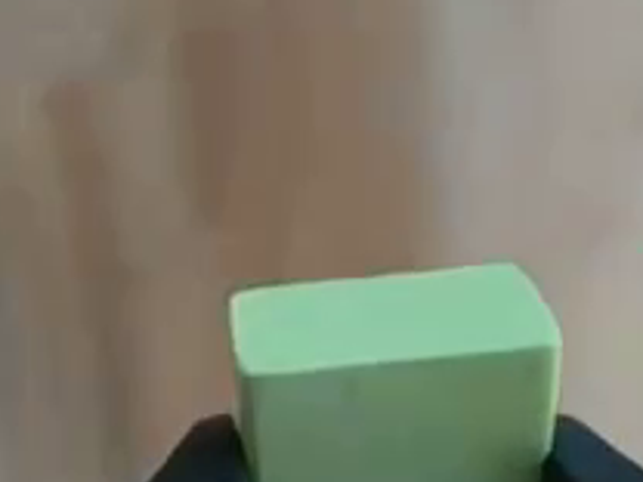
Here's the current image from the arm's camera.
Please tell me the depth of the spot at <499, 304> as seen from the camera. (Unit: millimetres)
I'd say 94 millimetres.
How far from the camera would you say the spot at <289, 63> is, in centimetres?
About 12.9 centimetres from the camera.
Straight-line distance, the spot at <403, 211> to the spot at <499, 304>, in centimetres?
It comes to 4.7 centimetres.
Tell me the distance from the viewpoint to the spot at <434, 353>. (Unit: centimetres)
The depth is 8.8 centimetres.
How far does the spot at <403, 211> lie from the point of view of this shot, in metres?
0.140 metres or so.
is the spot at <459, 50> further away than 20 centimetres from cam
nope
